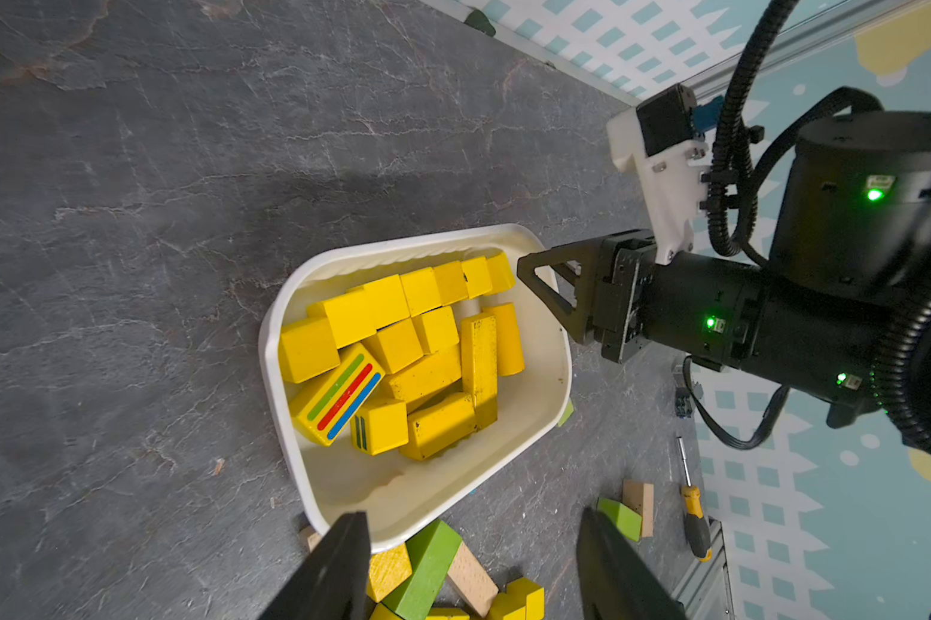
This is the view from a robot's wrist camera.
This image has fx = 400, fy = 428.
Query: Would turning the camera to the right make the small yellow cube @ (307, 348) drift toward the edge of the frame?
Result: Yes
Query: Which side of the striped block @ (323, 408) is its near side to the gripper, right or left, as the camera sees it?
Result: Right
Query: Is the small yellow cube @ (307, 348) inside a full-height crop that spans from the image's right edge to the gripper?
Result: No
